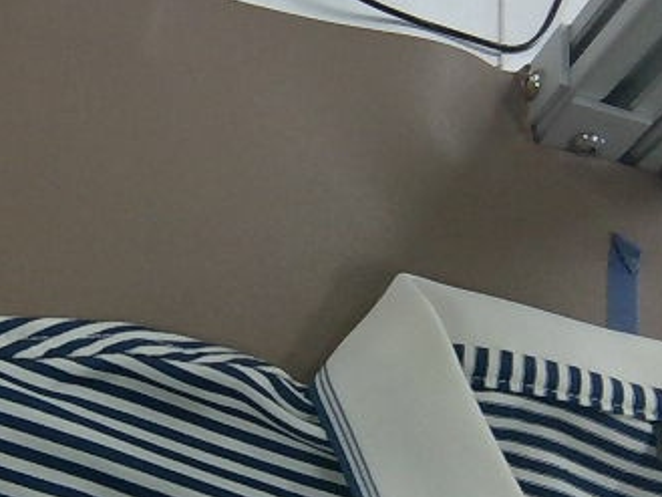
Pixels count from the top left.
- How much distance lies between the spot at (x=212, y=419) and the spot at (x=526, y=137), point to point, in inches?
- 5.8in
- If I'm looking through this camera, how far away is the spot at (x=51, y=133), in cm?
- 26.3cm
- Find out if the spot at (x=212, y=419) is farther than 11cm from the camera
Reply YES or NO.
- YES
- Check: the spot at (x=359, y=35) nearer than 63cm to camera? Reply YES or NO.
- YES
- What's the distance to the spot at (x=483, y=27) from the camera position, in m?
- 0.501m
